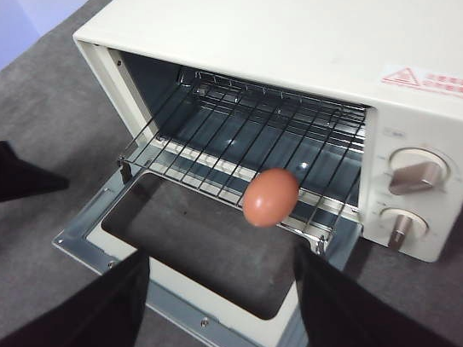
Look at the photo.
Q1. A crop window is centered on the egg seen at (269, 200). To re-center it on the oven seen at (398, 128), which way should it slide, left or right?
A1. right

Q2. If a tool must reach the egg seen at (269, 200) from the side not facing the oven seen at (398, 128), is that left or right, from the camera's view?
A2. left

